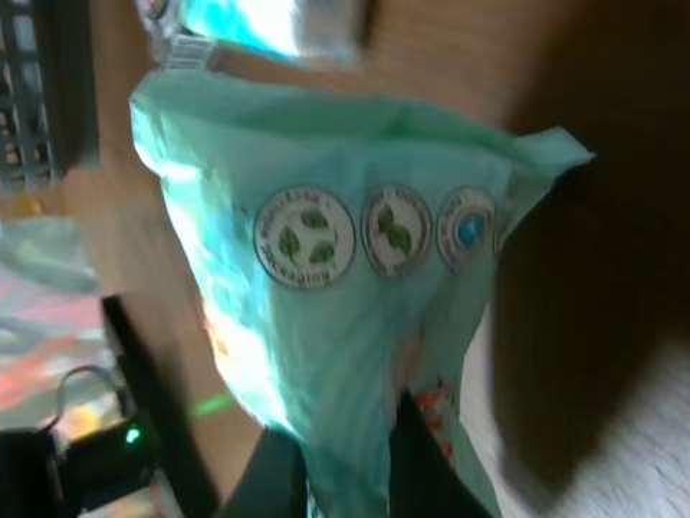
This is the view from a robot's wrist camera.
Taking the spot at pixel x=358, y=131 as the reference, how far behind it is the spot at pixel x=463, y=446 in depth in inches? Use a full sentence. From the viewpoint, the spot at pixel x=463, y=446 is farther than the spot at pixel x=358, y=131 by approximately 1.2 inches.
Taking the spot at pixel x=651, y=269 as the reference, how far behind it is the spot at pixel x=483, y=384 in depth in inches? Use a full sentence. From the viewpoint, the spot at pixel x=483, y=384 is farther than the spot at pixel x=651, y=269 by approximately 1.5 inches.
Taking the spot at pixel x=324, y=317 as the reference, how far behind it is the spot at pixel x=85, y=187 in depth in inches? Use a full sentence. From the viewpoint, the spot at pixel x=85, y=187 is farther than the spot at pixel x=324, y=317 by approximately 19.9 inches.
What's the straight distance from the spot at pixel x=463, y=446 over to the spot at pixel x=324, y=317 in inches? Use a full sentence. The actual distance between the spot at pixel x=463, y=446 and the spot at pixel x=324, y=317 is close to 2.1 inches.
